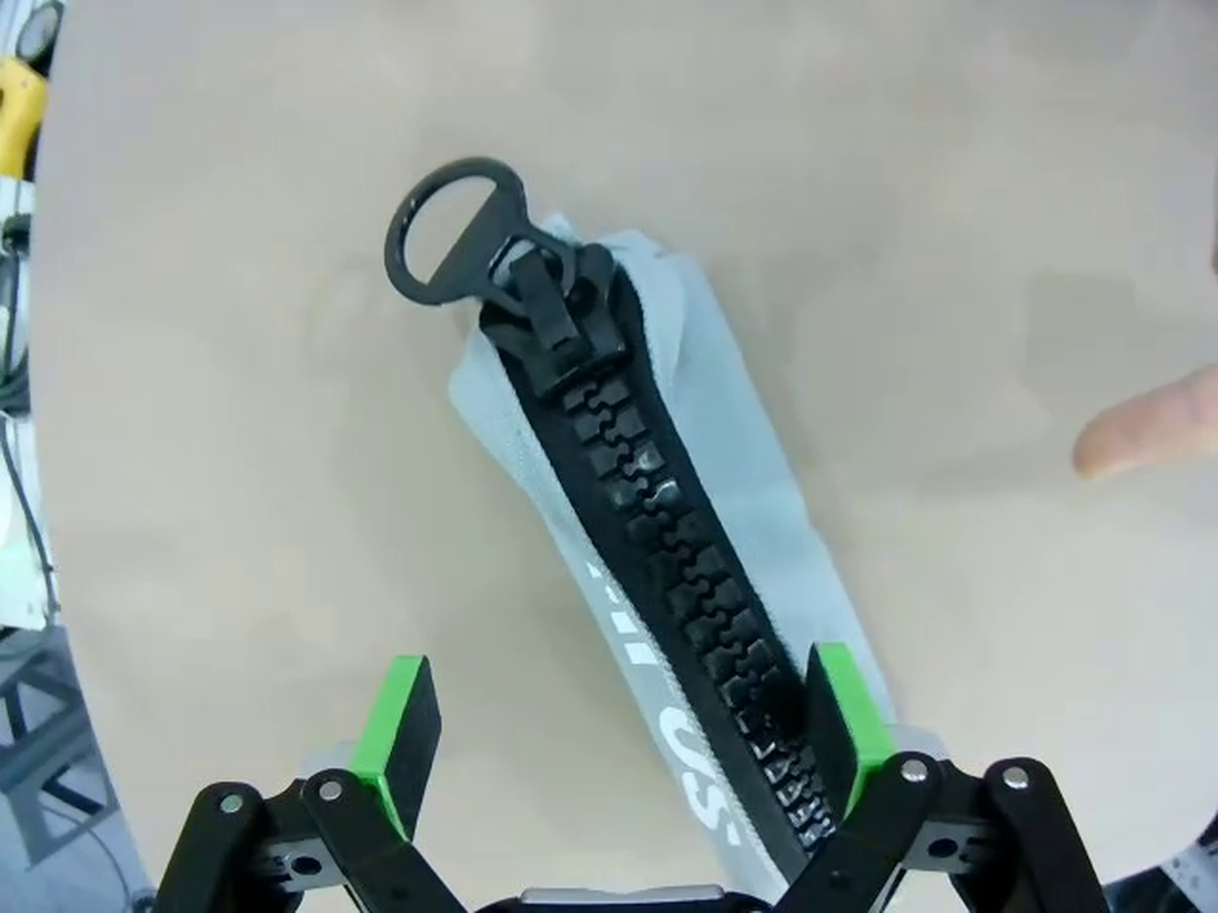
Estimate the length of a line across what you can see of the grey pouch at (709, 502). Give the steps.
Physical span ≈ 7.9 cm
Endpoints: (577, 579), (784, 460)
Span in the image = √((784 − 577)² + (579 − 460)²) = 239 px
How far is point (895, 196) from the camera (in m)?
0.210
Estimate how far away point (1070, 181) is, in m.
0.205
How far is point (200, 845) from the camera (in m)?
0.075
